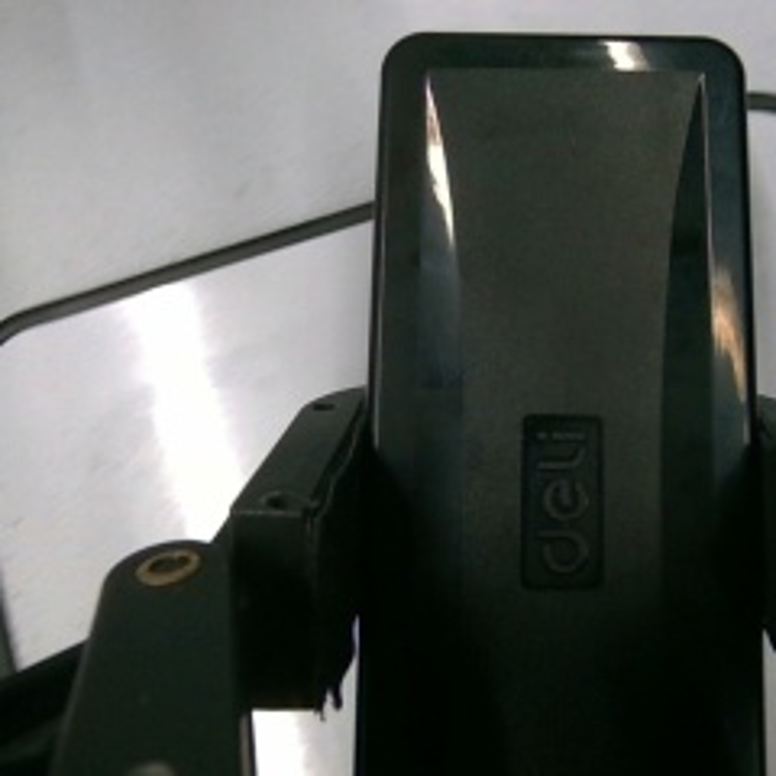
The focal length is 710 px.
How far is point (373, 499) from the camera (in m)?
0.079
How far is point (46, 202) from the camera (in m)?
0.127
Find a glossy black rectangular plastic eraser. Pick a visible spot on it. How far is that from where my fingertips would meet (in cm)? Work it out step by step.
Where the fingertips would meet: at (533, 428), depth ≈ 11.2 cm
Glossy black rectangular plastic eraser: at (560, 622), depth ≈ 7.7 cm
Ahead = object depth - fingertip depth = 7.7 - 11.2 = -3.5 cm
Right of the fingertips ≈ 0.0 cm
Down from the fingertips ≈ 1.9 cm
Straight-line distance = sqrt(ahead^2 + right^2 + down^2) = sqrt((-3.5)^2 + 0.0^2 + 1.9^2) = 4.0 cm
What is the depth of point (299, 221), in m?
0.127
